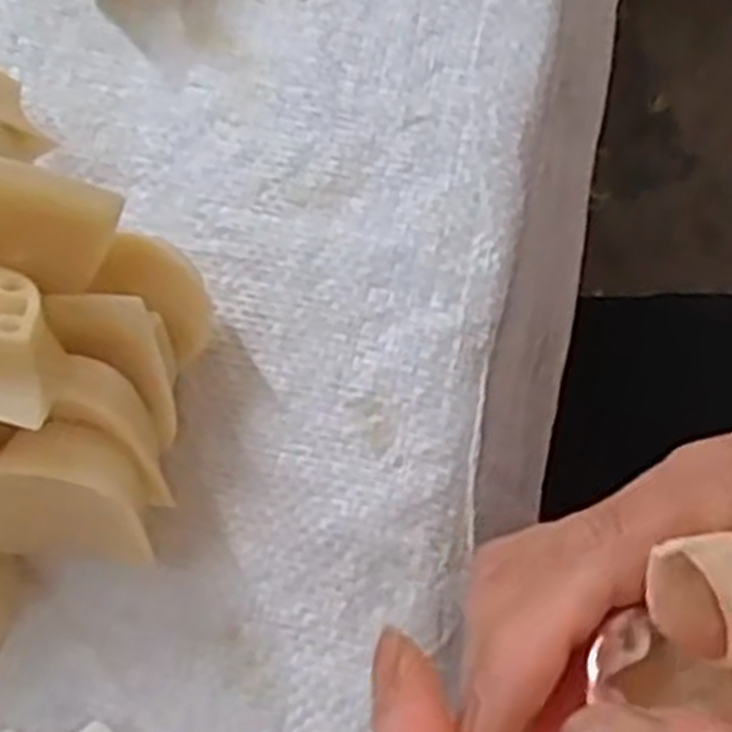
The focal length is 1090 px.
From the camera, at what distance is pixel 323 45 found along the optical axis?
1.096 feet

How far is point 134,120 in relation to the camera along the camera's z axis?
1.107 ft

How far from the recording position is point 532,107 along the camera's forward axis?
0.32 m

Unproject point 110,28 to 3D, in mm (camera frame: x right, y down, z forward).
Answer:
(-74, -99, 347)

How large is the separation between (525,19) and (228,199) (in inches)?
4.03

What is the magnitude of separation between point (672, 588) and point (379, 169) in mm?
184

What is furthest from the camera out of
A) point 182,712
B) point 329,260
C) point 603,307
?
point 603,307

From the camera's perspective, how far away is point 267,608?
287 millimetres

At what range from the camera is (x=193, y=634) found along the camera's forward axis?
11.31 inches

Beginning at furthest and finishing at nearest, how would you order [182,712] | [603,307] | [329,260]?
1. [603,307]
2. [329,260]
3. [182,712]

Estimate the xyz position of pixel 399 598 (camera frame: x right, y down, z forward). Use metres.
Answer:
(0.009, 0.061, 0.282)

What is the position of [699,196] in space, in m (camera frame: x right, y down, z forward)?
(0.334, -0.169, 1.065)

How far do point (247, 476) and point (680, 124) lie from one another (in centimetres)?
90.7

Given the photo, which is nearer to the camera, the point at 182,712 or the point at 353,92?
the point at 182,712

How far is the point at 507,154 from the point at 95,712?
18.8 centimetres

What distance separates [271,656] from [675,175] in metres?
0.90

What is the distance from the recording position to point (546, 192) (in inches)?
13.00

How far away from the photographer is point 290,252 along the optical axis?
316 mm

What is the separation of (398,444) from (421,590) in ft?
0.13

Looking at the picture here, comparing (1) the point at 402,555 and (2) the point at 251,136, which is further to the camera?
(2) the point at 251,136

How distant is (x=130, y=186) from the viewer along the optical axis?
0.33 metres

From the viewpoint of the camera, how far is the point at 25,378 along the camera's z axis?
241mm

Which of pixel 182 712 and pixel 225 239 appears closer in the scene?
pixel 182 712
